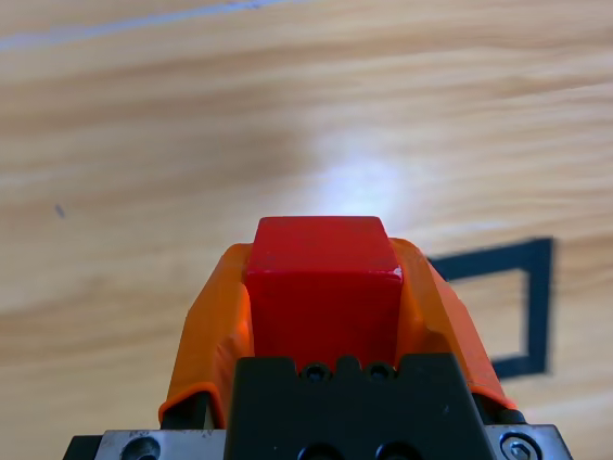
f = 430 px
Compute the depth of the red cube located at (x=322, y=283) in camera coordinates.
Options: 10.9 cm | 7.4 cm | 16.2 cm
10.9 cm
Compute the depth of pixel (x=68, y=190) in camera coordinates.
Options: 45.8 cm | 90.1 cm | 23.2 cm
23.2 cm
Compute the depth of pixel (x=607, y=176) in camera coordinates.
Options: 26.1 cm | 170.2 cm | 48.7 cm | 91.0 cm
26.1 cm
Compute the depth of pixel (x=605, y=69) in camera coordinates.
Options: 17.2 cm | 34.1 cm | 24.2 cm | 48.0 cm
24.2 cm
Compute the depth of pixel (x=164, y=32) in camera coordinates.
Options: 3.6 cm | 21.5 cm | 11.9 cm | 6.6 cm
21.5 cm
